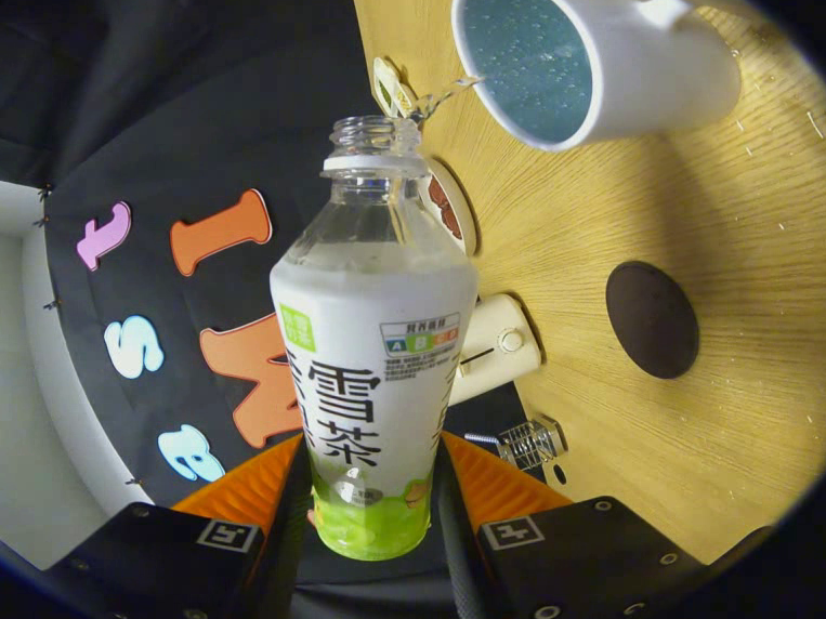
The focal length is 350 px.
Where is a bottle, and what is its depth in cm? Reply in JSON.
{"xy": [372, 339], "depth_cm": 8.2}
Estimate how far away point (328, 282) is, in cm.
8.0
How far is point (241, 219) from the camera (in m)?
0.806
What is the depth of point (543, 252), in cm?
30.4
